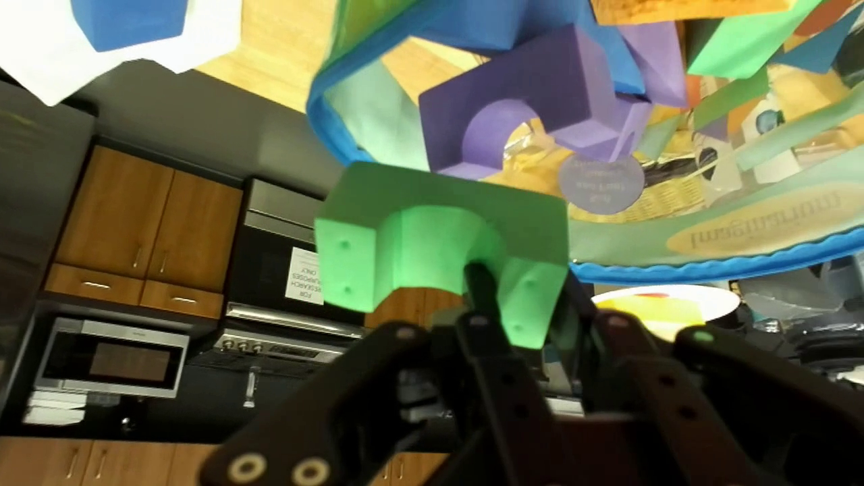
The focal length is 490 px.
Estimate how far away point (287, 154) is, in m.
2.42
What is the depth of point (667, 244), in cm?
29.7
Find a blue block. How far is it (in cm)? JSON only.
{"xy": [121, 24], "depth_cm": 40.1}
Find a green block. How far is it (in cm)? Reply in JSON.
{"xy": [409, 223], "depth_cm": 16.1}
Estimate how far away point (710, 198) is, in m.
0.30
